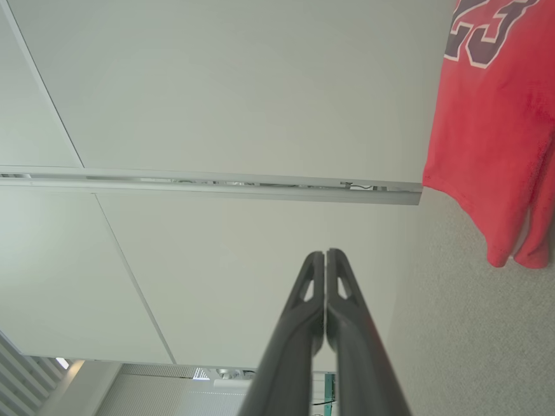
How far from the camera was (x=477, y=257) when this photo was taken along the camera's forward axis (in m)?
0.280

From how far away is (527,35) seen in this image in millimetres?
199

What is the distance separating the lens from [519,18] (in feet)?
0.678

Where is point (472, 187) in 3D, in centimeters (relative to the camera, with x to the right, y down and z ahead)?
(16.6, -1.9, 25.1)

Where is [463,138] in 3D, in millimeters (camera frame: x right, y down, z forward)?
(162, -61, 259)

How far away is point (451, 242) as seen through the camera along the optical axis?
34.5 centimetres

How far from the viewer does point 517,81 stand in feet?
0.664

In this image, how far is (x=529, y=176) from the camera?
0.645 ft

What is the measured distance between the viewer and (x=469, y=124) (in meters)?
0.247

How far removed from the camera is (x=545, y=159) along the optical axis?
194 mm

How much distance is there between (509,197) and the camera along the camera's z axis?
0.209 meters
